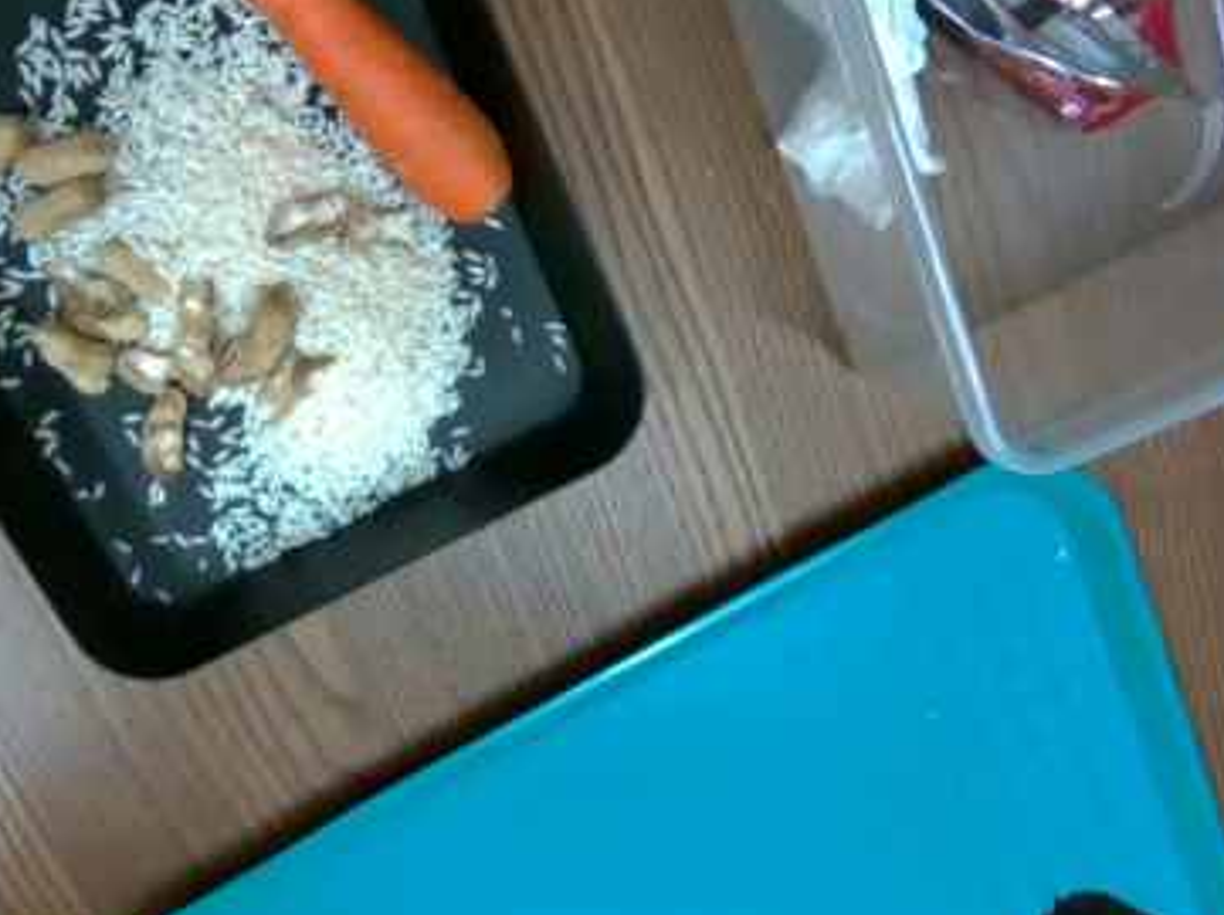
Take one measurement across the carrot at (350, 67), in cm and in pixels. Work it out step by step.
True size: about 2.4 cm
Opposite edges: (326, 90), (392, 31)
Size in the image = sqrt((392 - 326)^2 + (90 - 31)^2) = 89 px
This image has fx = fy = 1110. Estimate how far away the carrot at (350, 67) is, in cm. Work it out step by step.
Distance = focal length * true size / size in the image = 1110 * 2.4 / 89 = 29.9 cm
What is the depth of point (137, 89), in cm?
31.4
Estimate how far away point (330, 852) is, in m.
0.395
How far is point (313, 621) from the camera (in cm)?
37.3
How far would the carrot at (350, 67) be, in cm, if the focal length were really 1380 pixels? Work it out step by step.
Distance = focal length * true size / size in the image = 1380 * 2.4 / 89 = 37.2 cm
